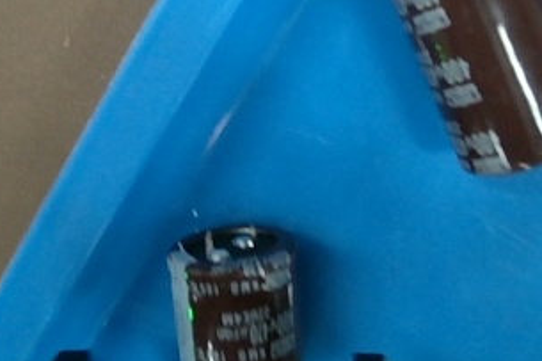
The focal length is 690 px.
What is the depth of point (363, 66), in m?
0.16
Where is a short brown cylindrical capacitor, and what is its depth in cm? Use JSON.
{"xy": [242, 336], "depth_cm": 15.2}
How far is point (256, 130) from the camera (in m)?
0.17
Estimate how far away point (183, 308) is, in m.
0.15
